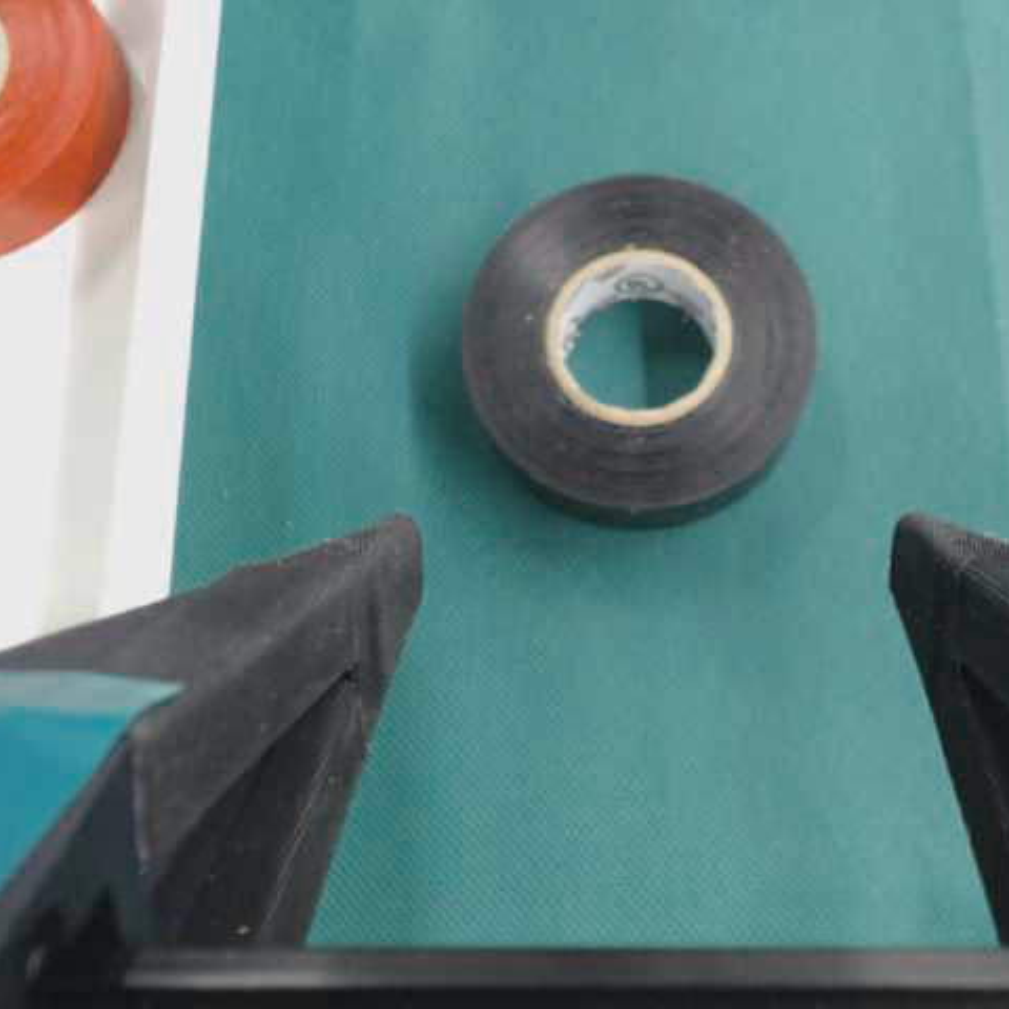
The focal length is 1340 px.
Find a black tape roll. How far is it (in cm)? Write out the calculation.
Position in the image: (637, 236)
Edges: (463, 349), (814, 349)
Size in the image = 814 - 463 = 351 px
Physical size ~ 6.9 cm
Distance = focal length * physical size / size in the image = 1340 * 6.9 / 351 = 26.3 cm
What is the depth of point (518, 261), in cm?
26.7
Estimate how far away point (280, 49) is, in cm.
30.2
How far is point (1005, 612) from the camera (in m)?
0.121
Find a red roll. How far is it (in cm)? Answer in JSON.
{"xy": [38, 146], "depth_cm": 27.4}
